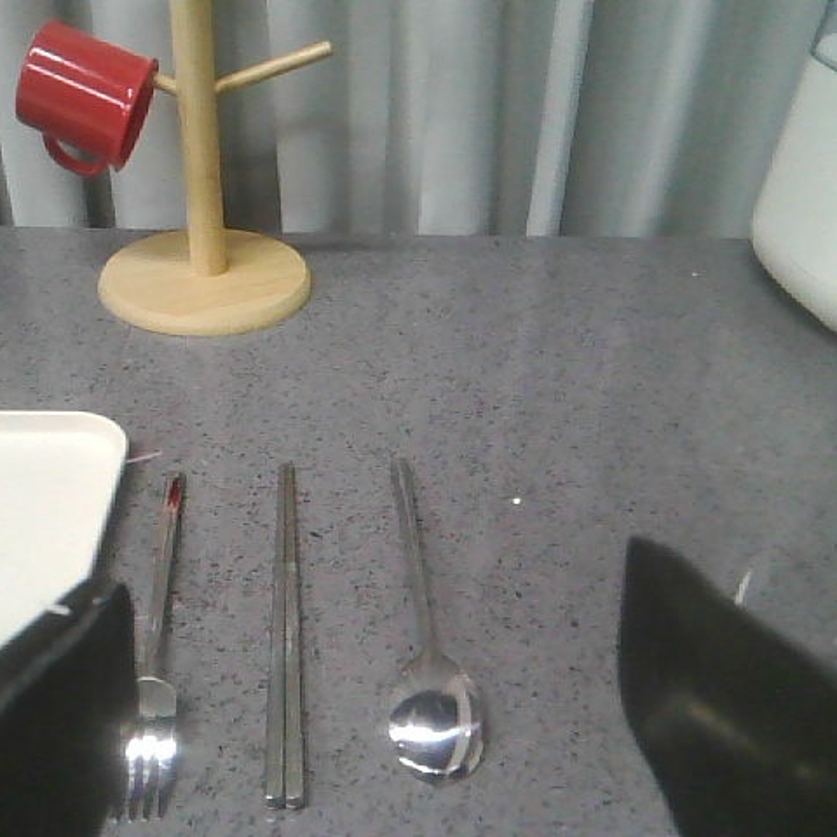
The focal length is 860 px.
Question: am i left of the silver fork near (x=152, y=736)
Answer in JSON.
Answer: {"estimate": false}

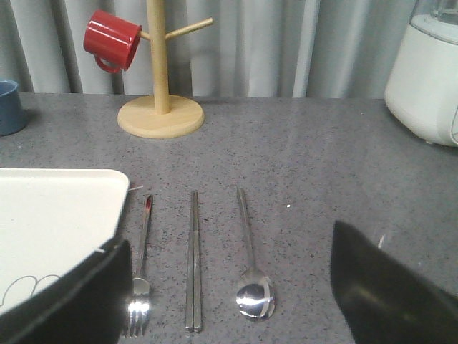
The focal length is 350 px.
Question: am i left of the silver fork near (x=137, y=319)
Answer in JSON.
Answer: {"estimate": false}

